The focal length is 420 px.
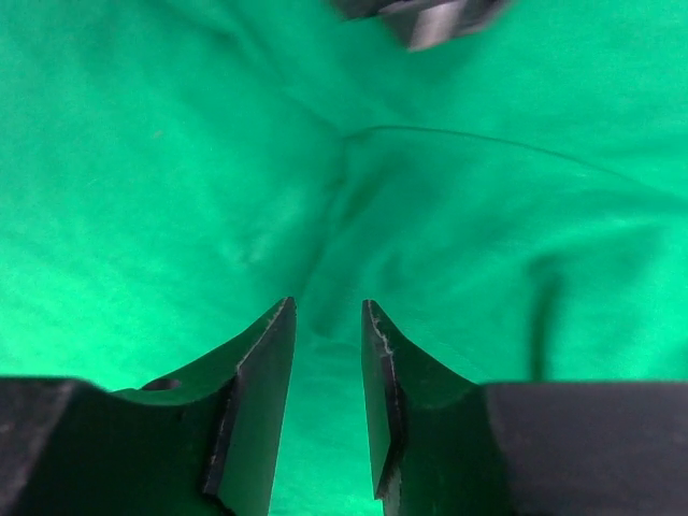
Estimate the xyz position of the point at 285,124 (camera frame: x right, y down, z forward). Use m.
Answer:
(-0.025, -0.060, 0.178)

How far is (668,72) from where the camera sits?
0.155 m

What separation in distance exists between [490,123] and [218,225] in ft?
0.409

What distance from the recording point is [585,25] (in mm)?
155

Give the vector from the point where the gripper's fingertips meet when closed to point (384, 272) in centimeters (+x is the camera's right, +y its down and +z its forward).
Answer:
(2.4, -1.3, 3.8)

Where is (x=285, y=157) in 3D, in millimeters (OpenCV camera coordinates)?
(-25, -46, 181)

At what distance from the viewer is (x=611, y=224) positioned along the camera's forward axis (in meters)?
0.170

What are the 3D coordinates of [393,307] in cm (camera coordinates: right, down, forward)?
(2.2, 2.0, 19.0)

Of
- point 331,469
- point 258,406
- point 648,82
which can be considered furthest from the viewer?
point 331,469

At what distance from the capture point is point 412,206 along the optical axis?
17.9 cm

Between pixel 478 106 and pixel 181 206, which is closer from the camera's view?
pixel 478 106

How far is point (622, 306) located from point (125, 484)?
194 mm

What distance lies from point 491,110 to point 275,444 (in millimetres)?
145

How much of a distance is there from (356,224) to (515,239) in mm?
67

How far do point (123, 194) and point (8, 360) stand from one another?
118mm

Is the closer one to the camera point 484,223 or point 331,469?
point 484,223

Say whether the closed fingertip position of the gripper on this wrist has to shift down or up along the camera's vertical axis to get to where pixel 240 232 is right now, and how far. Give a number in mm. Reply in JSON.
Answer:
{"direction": "up", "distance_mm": 31}

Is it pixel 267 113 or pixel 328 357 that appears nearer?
pixel 267 113

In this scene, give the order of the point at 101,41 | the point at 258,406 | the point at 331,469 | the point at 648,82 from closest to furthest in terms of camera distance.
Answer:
the point at 258,406
the point at 648,82
the point at 101,41
the point at 331,469

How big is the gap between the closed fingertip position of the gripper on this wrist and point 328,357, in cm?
5.7

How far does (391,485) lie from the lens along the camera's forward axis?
7.4cm

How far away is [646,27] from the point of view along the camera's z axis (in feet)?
0.501

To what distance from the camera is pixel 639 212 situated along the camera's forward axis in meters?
0.167

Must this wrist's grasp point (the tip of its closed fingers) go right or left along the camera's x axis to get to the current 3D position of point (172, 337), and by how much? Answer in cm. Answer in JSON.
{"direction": "left", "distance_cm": 7.9}

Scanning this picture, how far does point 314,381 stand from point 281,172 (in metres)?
0.099

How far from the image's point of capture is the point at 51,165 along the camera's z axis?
0.196m

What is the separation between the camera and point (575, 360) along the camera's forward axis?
18.4 centimetres
